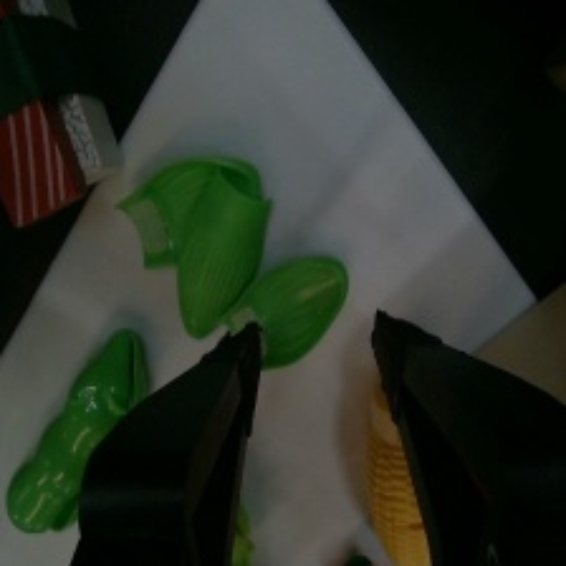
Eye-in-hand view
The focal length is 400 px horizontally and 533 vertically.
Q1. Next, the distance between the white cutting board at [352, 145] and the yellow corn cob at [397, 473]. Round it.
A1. 11 centimetres

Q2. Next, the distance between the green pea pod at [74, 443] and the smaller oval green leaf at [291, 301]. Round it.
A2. 10 centimetres

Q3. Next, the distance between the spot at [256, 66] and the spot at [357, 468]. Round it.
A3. 15 centimetres

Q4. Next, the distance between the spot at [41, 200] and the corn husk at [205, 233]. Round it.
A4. 6 centimetres

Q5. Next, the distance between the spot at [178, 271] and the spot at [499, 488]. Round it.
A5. 14 centimetres

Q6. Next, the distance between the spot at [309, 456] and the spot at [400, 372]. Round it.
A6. 10 centimetres

